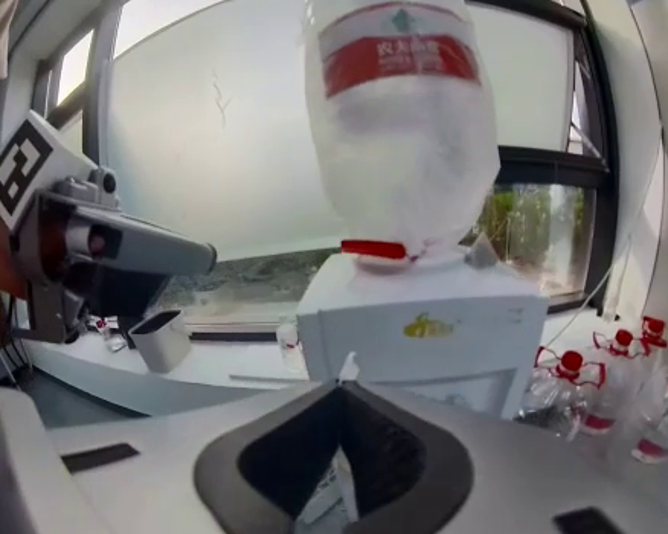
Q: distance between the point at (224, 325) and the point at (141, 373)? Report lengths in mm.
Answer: 457 millimeters
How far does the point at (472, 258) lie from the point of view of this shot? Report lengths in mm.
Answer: 287 millimeters
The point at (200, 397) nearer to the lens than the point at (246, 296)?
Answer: Yes
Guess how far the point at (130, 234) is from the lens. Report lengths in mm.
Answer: 120 millimeters
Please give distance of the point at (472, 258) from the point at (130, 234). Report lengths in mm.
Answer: 361 millimeters
